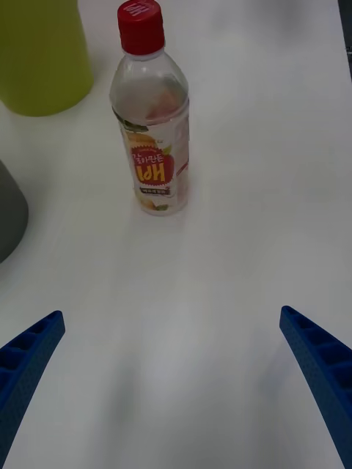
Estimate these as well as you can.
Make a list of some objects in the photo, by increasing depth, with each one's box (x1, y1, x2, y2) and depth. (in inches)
1. plastic bottle: [110, 0, 189, 215]; 8.6 in
2. yellow-green cup: [0, 0, 93, 116]; 15.5 in

